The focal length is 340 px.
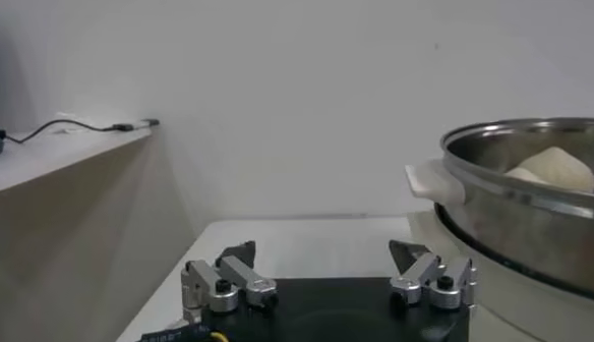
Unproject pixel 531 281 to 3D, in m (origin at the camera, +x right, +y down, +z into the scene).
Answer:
(0.170, 0.080, 0.238)

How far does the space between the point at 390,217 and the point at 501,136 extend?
30.6cm

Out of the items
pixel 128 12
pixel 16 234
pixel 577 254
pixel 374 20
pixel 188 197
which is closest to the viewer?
pixel 577 254

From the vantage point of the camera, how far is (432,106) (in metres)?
0.61

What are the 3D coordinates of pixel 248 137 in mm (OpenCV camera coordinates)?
(-97, -66, 677)

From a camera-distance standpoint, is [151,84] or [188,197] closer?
[151,84]

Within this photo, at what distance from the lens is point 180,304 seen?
479 mm

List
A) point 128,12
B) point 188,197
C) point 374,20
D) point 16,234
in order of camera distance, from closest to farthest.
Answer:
point 374,20, point 128,12, point 188,197, point 16,234

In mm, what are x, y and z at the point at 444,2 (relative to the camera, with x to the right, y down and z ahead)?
(250, -283, 557)

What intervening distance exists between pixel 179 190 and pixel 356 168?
1.256ft

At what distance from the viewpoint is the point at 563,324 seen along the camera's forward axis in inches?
9.23

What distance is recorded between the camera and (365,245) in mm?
579

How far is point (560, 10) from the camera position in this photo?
538 mm

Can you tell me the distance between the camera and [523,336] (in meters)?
0.26

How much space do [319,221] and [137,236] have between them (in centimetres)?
43.2

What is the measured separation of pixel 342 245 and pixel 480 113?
1.139 ft

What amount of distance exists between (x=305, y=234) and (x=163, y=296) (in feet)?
0.87

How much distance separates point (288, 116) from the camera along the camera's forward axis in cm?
65.3

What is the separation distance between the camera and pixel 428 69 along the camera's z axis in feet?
1.94

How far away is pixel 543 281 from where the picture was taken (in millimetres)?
232

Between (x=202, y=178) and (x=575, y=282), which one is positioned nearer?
(x=575, y=282)

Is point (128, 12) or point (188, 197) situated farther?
point (188, 197)

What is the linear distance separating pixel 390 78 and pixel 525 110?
0.25 metres
